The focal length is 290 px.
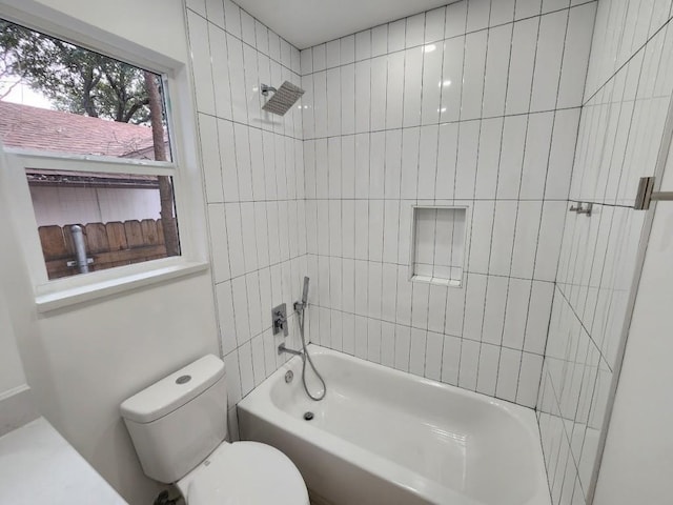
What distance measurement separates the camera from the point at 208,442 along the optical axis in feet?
4.25

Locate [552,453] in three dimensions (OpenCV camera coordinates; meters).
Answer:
(0.89, 0.83, 1.18)

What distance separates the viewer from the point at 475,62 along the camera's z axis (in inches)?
56.2

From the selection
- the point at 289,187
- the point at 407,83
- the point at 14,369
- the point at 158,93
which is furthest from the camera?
the point at 289,187

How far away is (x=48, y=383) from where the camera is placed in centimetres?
93

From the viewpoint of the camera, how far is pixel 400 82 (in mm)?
1614

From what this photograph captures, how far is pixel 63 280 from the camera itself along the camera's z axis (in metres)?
1.02

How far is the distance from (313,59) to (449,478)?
2.60 meters

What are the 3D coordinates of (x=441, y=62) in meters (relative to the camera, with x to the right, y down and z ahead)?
(0.55, -0.99, 1.50)

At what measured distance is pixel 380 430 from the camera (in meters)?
1.85

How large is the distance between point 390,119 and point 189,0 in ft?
3.57

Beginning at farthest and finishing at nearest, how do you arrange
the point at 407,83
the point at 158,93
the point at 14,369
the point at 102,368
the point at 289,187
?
the point at 289,187, the point at 407,83, the point at 158,93, the point at 102,368, the point at 14,369

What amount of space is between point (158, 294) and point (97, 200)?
43 cm

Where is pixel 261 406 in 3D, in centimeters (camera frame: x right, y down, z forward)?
(-43, 87, 162)

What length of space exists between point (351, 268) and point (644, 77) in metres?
1.55

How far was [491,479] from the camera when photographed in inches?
57.2

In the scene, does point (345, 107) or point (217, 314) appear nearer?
point (217, 314)

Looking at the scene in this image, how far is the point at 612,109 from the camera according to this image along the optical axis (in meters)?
0.91

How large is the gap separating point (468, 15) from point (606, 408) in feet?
5.56

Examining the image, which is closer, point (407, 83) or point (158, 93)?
point (158, 93)

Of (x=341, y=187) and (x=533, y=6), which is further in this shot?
(x=341, y=187)

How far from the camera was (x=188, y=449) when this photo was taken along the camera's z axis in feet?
3.95

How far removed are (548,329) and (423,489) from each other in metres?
1.00
